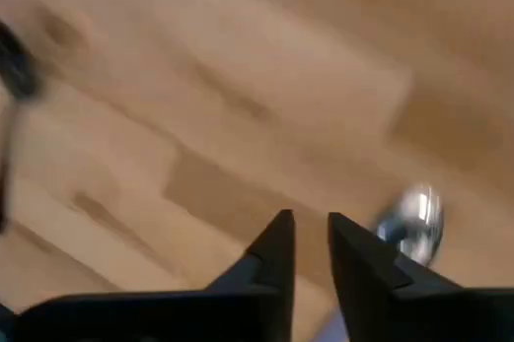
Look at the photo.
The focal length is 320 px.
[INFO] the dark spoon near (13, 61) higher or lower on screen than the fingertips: higher
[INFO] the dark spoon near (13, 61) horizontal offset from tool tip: left 20.2cm
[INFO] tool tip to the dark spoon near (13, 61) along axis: 13.5cm
